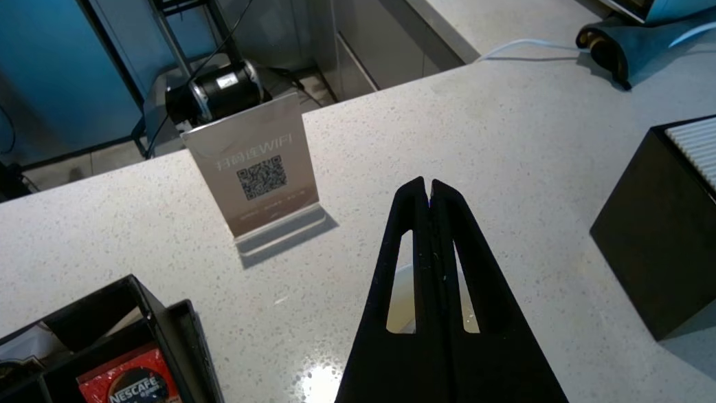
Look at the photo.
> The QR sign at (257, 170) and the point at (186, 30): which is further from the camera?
The point at (186, 30), it's more distant.
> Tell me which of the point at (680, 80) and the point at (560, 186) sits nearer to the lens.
The point at (560, 186), I think.
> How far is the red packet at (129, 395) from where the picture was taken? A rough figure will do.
Close to 353 millimetres.
